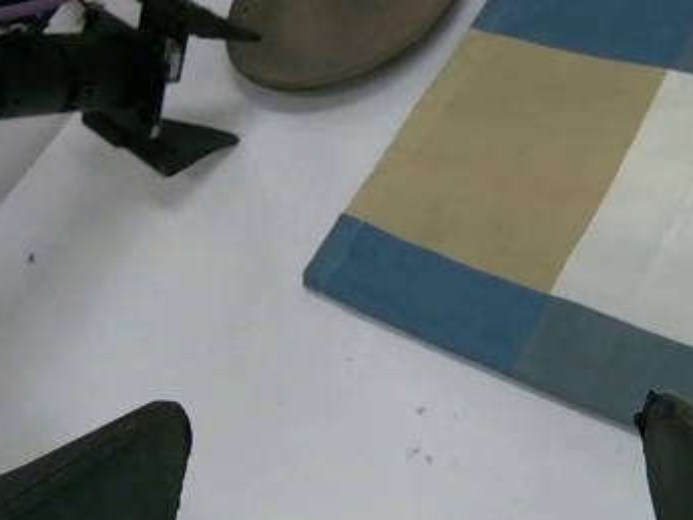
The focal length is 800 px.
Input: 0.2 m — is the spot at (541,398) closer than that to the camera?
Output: No
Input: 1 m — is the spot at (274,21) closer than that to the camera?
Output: Yes
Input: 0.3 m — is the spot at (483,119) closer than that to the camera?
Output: No
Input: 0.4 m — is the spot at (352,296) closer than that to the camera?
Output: No
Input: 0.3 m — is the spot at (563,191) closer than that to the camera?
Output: No
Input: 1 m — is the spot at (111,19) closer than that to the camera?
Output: Yes
